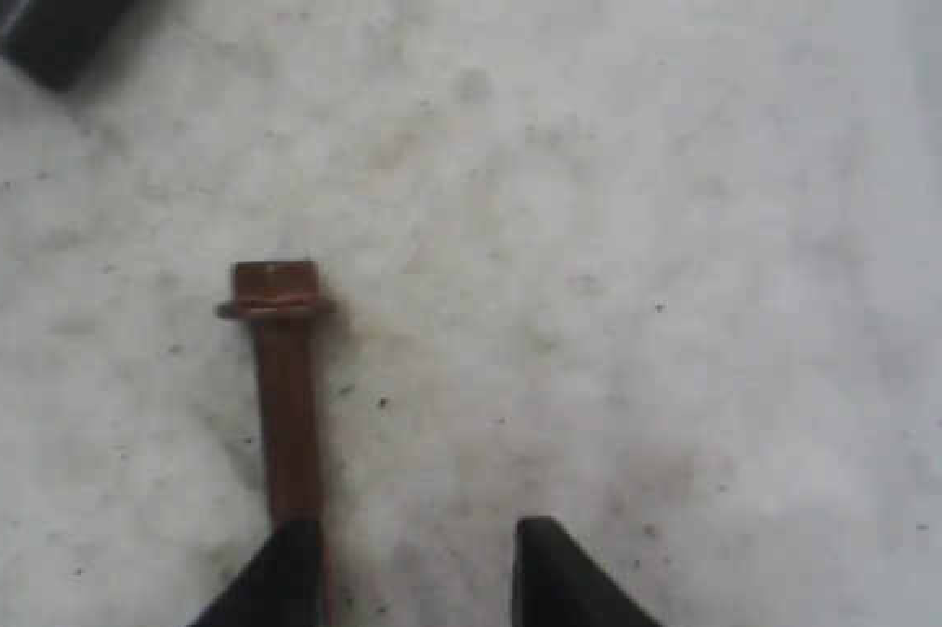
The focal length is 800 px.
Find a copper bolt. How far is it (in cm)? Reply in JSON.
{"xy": [277, 297], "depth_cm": 12.9}
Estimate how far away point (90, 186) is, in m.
0.141
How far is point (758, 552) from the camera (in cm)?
15.5
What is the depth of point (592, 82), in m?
0.148
